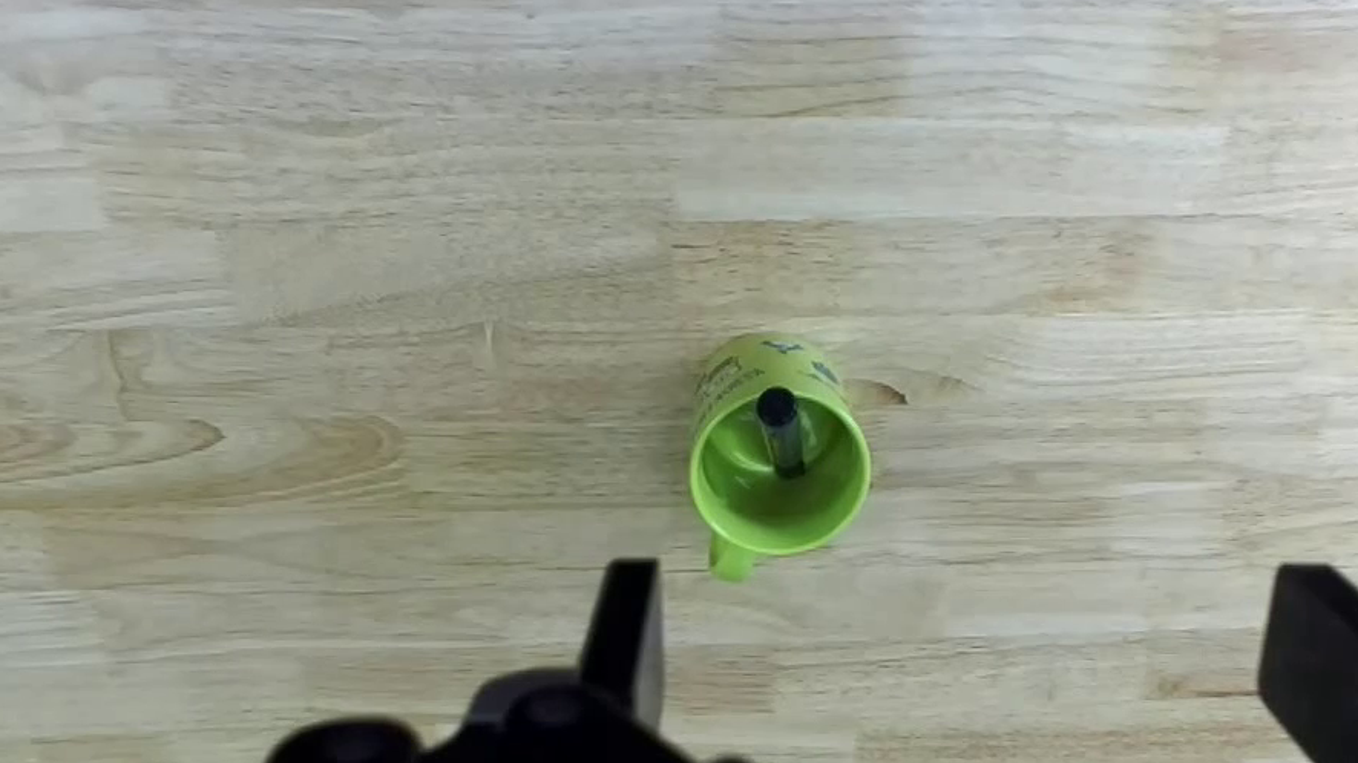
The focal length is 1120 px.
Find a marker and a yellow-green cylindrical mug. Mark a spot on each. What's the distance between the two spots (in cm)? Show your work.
Marker: at (777, 412), depth ≈ 49.7 cm
Yellow-green cylindrical mug: at (777, 515), depth ≈ 56.3 cm
Difference across the image ≈ 4.8 cm
Depth difference = 56.3 - 49.7 = 6.6 cm
Total distance = √(difference across the image² + depth difference²) = √(4.8² + 6.6²) = 8.2 cm
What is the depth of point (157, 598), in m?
0.644
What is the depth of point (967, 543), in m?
0.659
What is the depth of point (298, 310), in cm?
58.0
